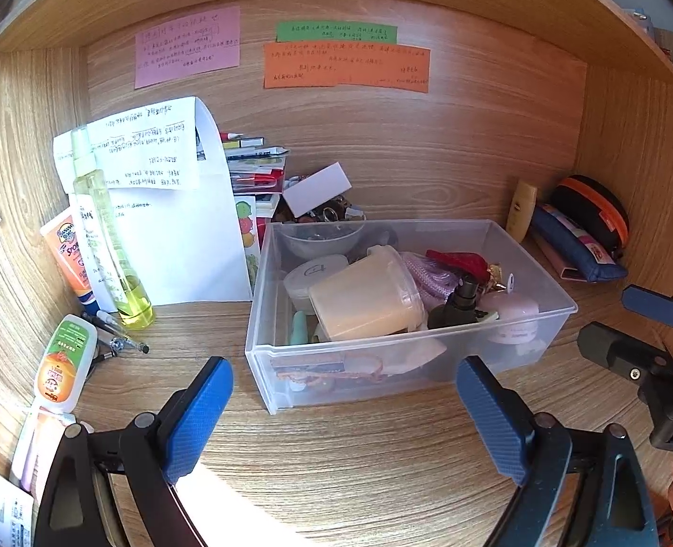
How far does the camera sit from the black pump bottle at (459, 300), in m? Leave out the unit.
0.184

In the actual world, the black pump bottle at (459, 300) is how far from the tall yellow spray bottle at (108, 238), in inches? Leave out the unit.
11.9

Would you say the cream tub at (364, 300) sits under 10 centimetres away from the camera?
no

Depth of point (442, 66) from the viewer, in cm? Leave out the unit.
29.7

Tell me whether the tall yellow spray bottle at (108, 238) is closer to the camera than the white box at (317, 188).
yes

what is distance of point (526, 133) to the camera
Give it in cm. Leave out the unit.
35.4

